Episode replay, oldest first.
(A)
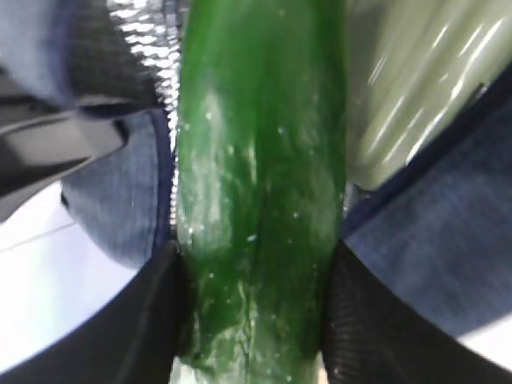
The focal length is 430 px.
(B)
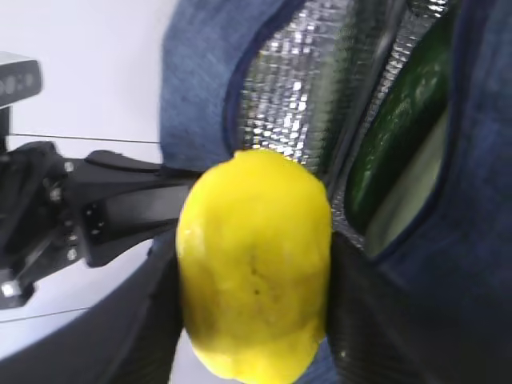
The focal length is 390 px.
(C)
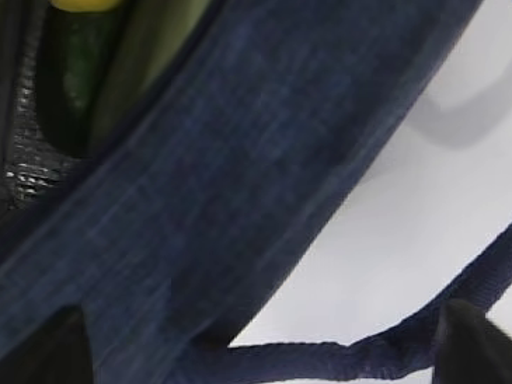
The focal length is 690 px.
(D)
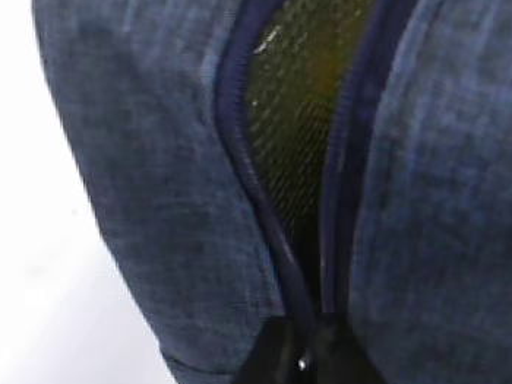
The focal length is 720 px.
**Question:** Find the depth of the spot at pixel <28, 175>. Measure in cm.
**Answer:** 42.9 centimeters.

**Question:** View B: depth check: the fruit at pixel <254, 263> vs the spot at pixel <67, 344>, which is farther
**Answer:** The fruit at pixel <254, 263> is further.

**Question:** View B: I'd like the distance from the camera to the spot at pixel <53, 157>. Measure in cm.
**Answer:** About 20.1 centimeters.

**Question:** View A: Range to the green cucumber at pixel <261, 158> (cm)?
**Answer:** Close to 9.0 centimeters.

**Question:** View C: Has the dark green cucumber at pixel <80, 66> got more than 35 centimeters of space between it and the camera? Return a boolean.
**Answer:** False

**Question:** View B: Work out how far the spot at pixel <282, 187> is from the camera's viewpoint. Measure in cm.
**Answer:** Approximately 9.8 centimeters.

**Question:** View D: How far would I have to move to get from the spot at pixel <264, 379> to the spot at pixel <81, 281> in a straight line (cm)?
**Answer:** I'd say 26.3 centimeters.

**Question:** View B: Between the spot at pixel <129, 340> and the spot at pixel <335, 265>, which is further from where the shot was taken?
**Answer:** The farther one is the spot at pixel <335, 265>.

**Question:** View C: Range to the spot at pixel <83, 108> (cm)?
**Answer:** Roughly 21.1 centimeters from the viewpoint.

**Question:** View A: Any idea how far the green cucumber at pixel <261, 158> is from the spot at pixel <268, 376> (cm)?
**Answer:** Just about 5.2 centimeters.

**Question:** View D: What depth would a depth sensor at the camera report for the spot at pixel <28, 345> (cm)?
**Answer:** About 32.5 centimeters.

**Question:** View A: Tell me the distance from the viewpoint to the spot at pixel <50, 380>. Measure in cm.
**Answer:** It's roughly 6.1 centimeters from the lens.

